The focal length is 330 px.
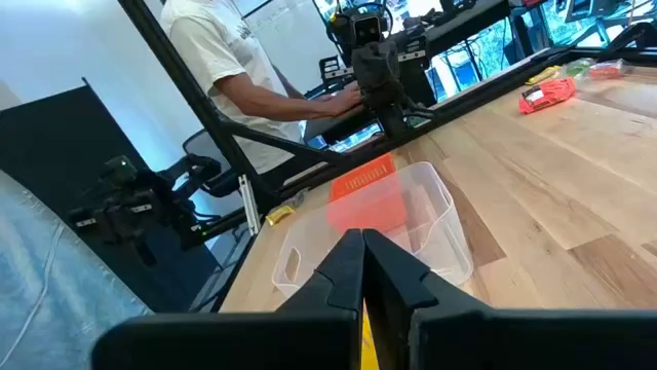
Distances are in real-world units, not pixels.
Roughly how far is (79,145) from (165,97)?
4.683 feet

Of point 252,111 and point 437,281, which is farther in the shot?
point 252,111

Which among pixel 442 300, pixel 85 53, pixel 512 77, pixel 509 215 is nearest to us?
pixel 442 300

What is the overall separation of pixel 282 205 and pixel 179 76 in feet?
1.166

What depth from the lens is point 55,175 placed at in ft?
5.769

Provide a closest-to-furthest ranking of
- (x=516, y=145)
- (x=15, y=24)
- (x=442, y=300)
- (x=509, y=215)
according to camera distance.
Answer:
1. (x=442, y=300)
2. (x=509, y=215)
3. (x=516, y=145)
4. (x=15, y=24)

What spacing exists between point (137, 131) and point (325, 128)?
8.030 ft

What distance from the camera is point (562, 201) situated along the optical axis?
1.122 ft

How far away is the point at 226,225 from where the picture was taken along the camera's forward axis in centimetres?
86.2

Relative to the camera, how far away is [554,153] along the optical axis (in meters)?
0.422

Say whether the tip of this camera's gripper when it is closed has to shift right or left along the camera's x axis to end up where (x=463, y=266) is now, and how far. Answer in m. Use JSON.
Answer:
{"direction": "right", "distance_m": 0.111}

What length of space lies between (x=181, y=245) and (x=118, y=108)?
8.033 feet

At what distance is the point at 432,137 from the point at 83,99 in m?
2.314

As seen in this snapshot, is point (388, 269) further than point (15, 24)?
No

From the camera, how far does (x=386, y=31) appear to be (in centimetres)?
57.2

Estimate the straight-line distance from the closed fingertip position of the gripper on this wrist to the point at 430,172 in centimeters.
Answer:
29.0

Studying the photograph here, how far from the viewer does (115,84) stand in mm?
2775

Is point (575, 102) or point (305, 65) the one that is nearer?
point (575, 102)

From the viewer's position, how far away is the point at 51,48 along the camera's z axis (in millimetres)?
2363

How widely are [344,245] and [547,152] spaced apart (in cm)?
44.2

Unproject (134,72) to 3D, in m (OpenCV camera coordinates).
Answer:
(-1.820, -1.028, 2.991)

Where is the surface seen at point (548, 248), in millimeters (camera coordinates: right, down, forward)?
(193, 56, 301)

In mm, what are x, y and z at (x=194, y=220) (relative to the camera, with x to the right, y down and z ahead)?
(-375, 90, 881)

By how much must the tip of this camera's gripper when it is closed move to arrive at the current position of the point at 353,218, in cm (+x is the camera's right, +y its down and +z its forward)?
(1.3, 2.4, 34.0)

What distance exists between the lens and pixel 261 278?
1.760 feet

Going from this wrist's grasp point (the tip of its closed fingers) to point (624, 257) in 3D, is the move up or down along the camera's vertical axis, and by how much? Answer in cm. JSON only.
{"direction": "down", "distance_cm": 3.7}

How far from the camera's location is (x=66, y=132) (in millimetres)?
1901
